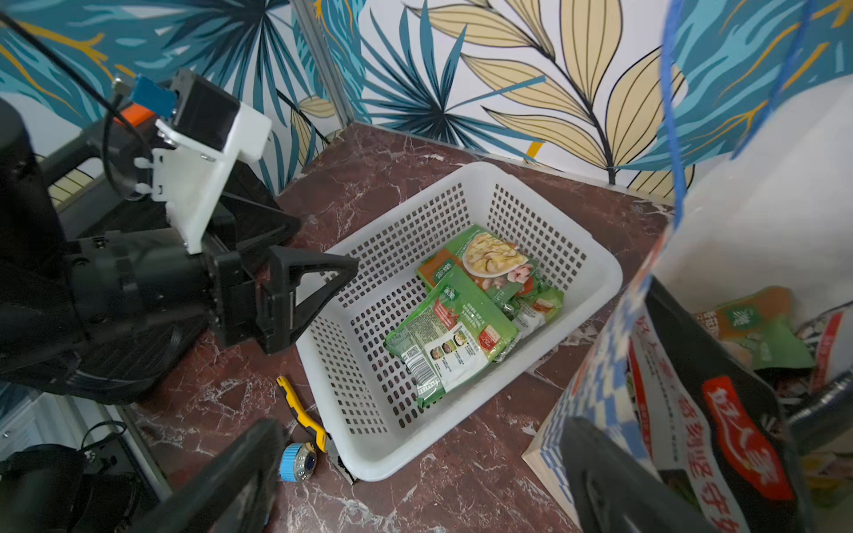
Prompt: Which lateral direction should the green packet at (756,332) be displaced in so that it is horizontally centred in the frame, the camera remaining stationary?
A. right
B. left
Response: B. left

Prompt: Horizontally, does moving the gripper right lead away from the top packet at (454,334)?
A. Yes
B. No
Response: B. No

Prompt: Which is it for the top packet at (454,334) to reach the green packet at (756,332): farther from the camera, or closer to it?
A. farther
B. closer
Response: B. closer

